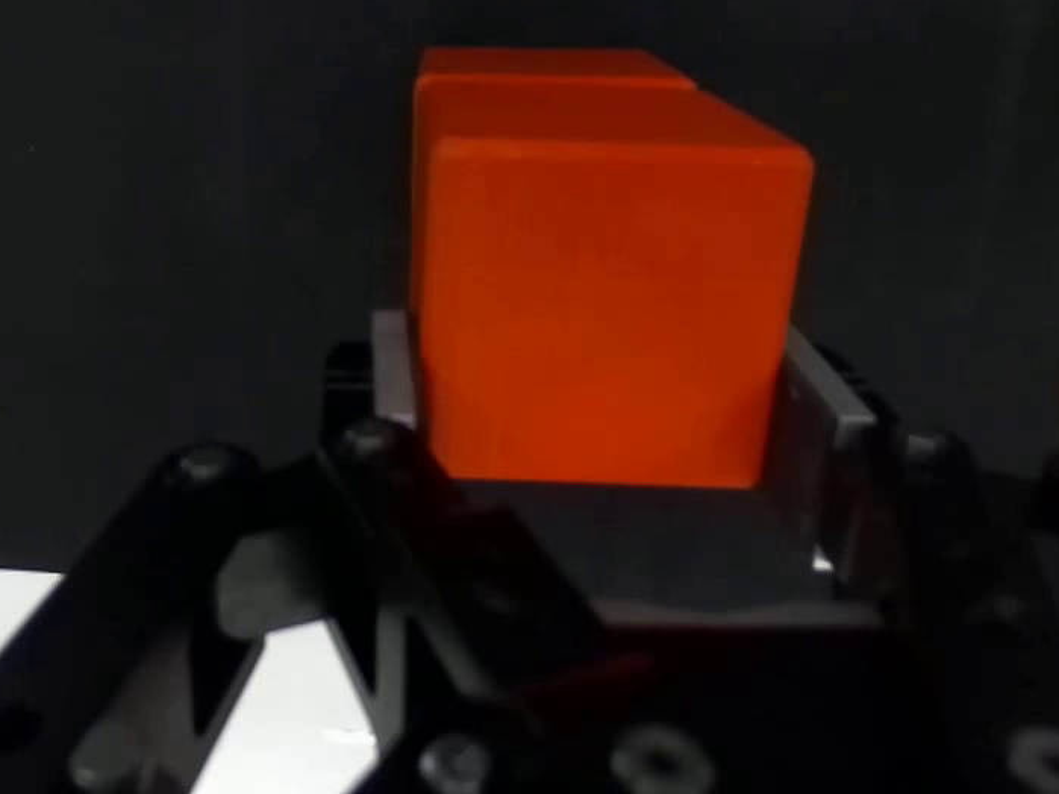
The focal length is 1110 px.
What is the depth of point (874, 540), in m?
0.120
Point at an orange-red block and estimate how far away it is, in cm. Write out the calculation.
Position in the image: (612, 193)
Endpoints: (412, 263), (794, 271)
Size in pixels = √((794 - 412)² + (271 - 263)²) = 382 px
Real size ≈ 5.2 cm
Distance from the camera = focal length · real size / size in pixels = 1110 · 5.2 / 382 = 15.1 cm
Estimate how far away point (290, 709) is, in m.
0.324
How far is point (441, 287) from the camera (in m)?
0.154
